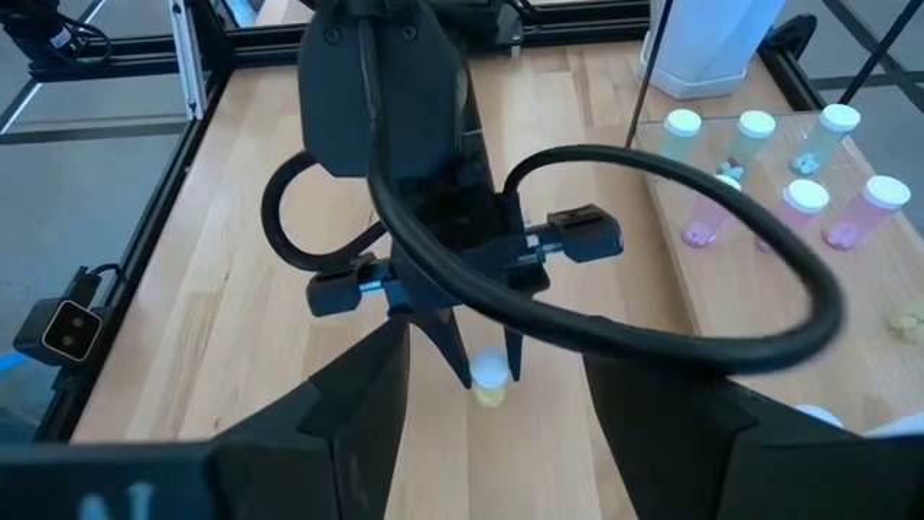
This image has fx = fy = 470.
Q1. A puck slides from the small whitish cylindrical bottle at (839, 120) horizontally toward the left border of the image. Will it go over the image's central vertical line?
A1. yes

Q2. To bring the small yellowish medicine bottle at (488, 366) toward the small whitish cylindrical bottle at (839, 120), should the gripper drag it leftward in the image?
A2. no

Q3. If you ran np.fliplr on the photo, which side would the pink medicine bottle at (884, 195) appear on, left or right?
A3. left

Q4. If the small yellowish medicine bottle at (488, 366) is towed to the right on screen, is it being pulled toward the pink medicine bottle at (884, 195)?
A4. yes

